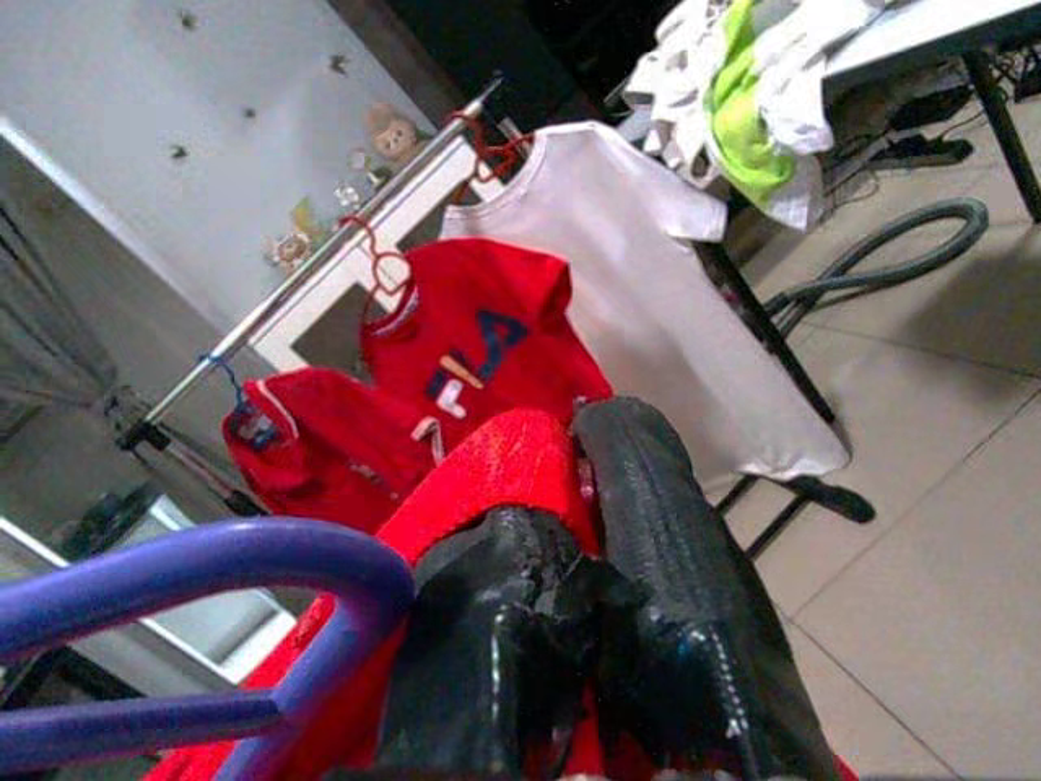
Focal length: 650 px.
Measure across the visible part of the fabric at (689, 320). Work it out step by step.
Actual size ≈ 74.2 cm
Endpoints: (526, 164), (839, 465)
Size in pixels = √((839 - 526)² + (465 - 164)²) = 434 px
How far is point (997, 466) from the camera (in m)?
0.95
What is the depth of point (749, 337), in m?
1.02
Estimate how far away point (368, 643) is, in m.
0.07
